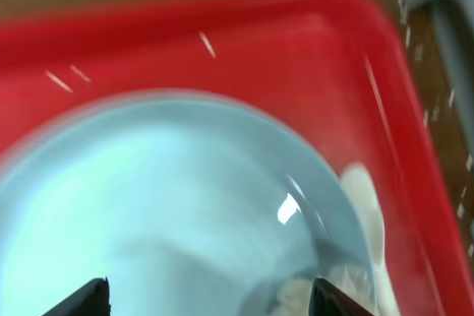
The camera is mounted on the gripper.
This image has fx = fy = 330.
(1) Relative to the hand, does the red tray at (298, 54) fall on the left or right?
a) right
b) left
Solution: a) right
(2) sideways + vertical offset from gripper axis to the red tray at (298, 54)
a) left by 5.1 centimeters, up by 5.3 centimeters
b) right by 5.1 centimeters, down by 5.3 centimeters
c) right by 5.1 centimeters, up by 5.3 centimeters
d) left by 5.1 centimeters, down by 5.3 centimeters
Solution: c) right by 5.1 centimeters, up by 5.3 centimeters
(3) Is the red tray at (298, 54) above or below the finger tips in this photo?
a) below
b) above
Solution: b) above
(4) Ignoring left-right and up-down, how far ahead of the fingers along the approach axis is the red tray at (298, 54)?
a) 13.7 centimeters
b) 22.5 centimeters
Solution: a) 13.7 centimeters
